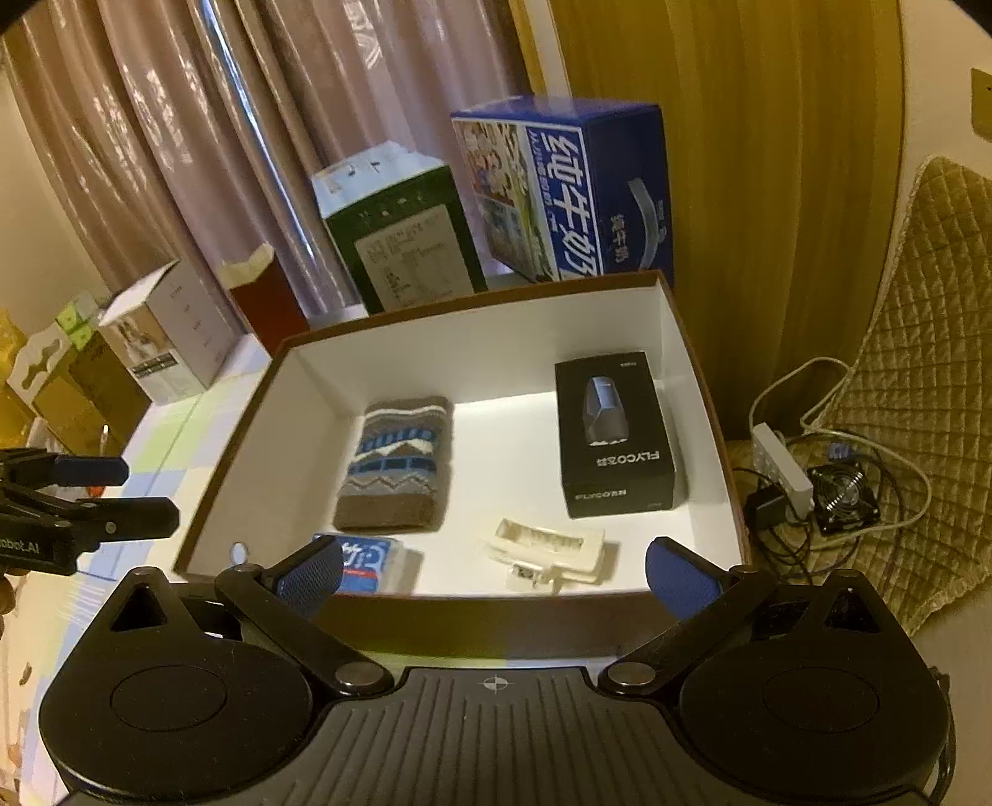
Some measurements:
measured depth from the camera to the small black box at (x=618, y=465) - 31.0 cm
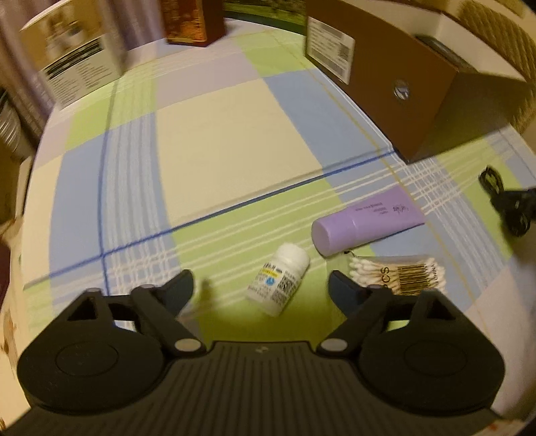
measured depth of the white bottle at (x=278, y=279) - 15.5 cm
